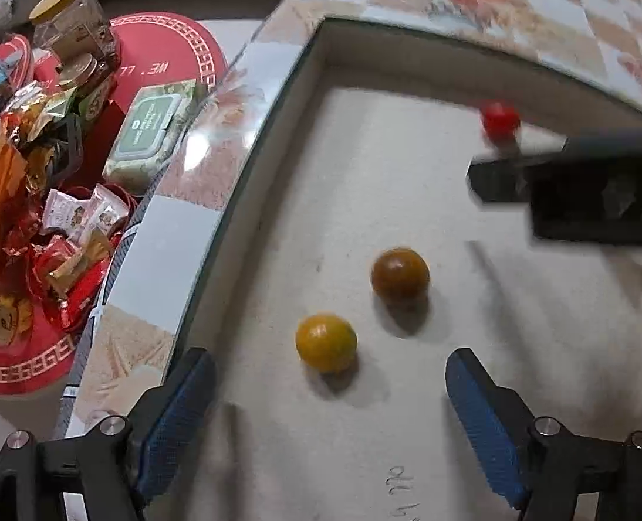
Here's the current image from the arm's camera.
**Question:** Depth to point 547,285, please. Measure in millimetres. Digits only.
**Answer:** 141

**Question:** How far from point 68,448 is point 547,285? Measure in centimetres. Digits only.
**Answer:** 18.5

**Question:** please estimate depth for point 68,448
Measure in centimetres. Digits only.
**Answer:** 6.4

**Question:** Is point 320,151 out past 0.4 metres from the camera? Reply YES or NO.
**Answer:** NO.

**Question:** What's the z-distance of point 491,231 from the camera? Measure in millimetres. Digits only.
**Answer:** 152

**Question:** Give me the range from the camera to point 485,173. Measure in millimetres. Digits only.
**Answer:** 118

